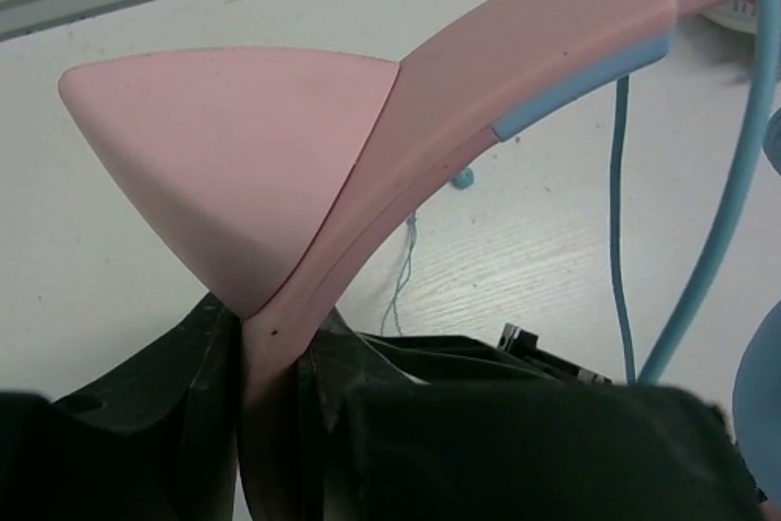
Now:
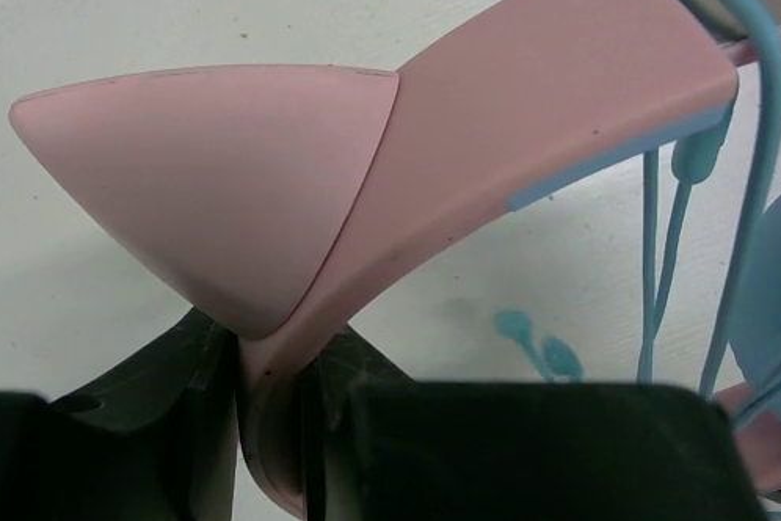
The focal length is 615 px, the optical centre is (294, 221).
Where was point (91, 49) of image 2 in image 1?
hidden
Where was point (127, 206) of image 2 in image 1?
moved
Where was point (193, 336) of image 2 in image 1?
on the gripper
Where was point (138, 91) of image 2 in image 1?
moved
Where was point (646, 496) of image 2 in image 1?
on the gripper
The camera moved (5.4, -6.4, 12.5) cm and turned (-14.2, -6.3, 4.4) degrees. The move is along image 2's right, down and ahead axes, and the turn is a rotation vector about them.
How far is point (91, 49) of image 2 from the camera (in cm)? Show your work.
In image 1: hidden, so can't triangulate
Estimated depth: about 33.9 cm
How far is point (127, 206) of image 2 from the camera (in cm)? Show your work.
In image 1: it moved, so can't triangulate
Estimated depth: about 8.4 cm
